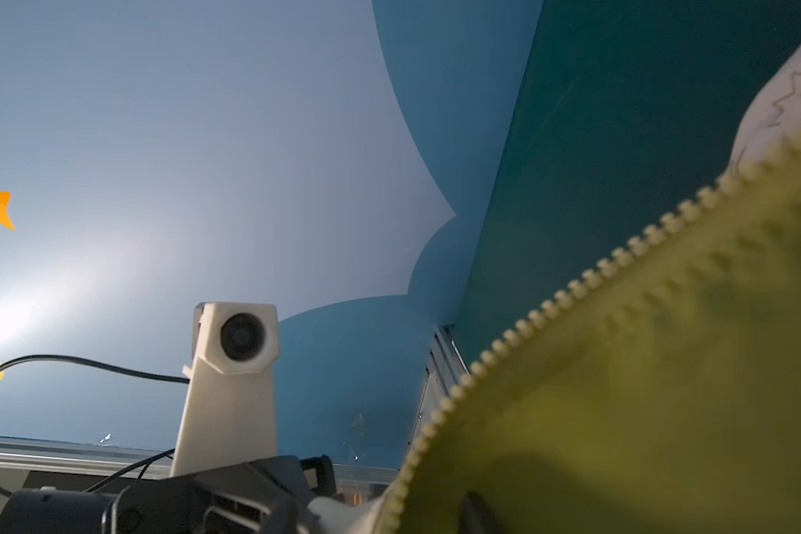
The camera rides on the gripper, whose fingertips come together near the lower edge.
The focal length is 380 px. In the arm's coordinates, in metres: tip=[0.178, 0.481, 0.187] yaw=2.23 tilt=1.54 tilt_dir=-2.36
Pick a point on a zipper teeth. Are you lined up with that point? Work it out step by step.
Zipper teeth: at (555, 307)
Spot straight below the gripper: (365, 514)
Gap right in the picture ≈ 0.057 m
Gap up in the picture ≈ 0.012 m
Picture right, in the arm's axes = (cos(yaw), sin(yaw)) = (cos(2.23), sin(2.23)) = (-0.612, 0.790)
Picture up, in the arm's axes = (-sin(yaw), cos(yaw)) = (-0.790, -0.612)
Move = gap right * picture right + gap up * picture up = 0.057 * (-0.612, 0.790) + 0.012 * (-0.790, -0.612) = (-0.044, 0.038) m
Goal = tip + move = (0.178, 0.481) + (-0.044, 0.038) = (0.134, 0.519) m
Length of the move = sqrt((-0.044)^2 + 0.038^2) = 0.058 m
Lined up (within 0.02 m)? 0.058 >= 0.02, so no
